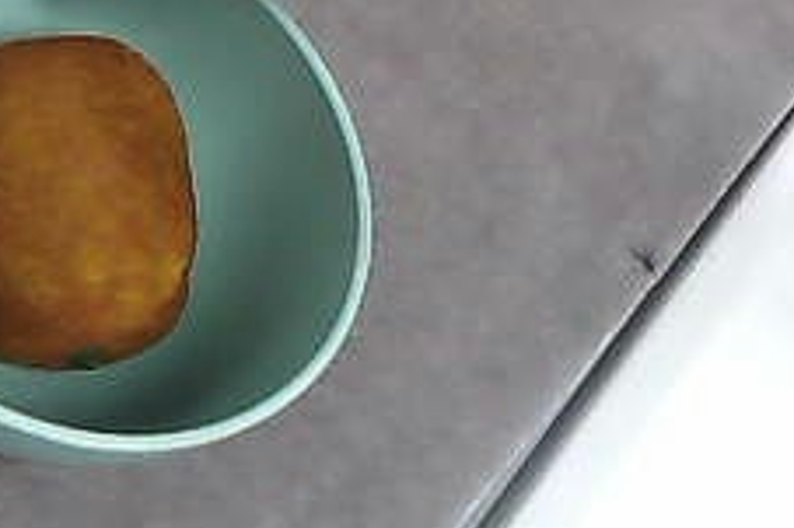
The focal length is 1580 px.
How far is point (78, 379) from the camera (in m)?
0.337
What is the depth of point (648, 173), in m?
0.446
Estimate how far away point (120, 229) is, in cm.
31.4
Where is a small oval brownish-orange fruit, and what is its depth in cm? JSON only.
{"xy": [61, 201], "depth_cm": 31.0}
